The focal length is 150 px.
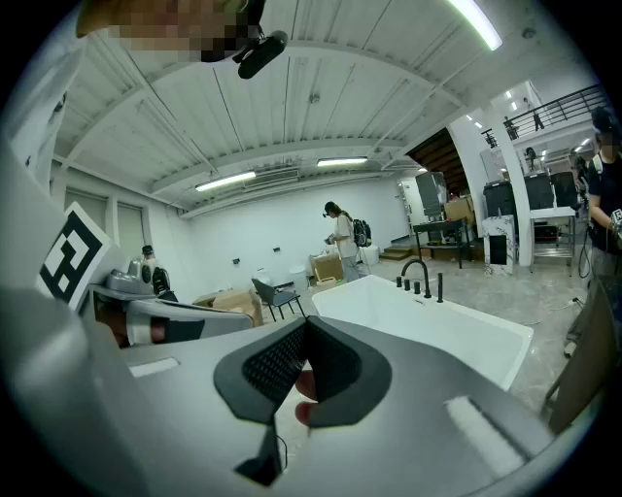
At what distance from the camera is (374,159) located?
3.441 meters

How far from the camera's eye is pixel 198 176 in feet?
7.441

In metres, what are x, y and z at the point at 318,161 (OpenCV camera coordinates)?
(0.125, -1.634, 2.664)

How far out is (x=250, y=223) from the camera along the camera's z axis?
3.764 m

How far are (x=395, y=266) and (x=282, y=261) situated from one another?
287.3cm

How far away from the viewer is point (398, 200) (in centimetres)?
473.6

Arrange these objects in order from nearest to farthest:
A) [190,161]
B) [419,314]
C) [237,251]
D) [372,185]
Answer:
[419,314], [190,161], [237,251], [372,185]

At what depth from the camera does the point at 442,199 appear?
269.4 cm

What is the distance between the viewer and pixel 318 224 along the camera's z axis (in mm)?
4130

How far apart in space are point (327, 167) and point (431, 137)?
9.096ft

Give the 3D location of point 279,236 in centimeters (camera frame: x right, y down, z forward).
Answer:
(-87.5, -23.3, 391.5)

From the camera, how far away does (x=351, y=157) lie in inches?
110.99

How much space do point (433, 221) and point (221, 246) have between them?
16.753 ft

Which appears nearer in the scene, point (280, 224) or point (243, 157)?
point (243, 157)

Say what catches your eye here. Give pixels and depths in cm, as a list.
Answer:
- tub (428,314): 80.5 cm

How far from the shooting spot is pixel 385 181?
4.639 meters

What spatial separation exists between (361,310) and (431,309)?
2.544ft

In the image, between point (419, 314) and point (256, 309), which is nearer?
point (419, 314)
